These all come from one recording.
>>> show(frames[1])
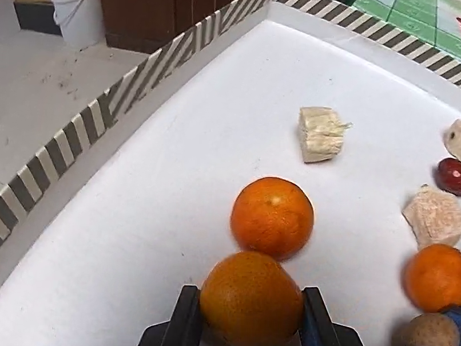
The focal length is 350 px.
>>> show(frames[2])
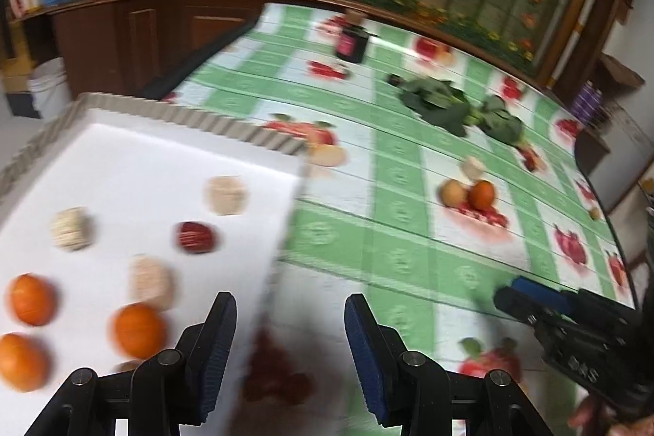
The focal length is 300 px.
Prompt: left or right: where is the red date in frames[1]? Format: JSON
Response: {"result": "right"}

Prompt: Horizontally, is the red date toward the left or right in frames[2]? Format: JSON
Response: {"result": "left"}

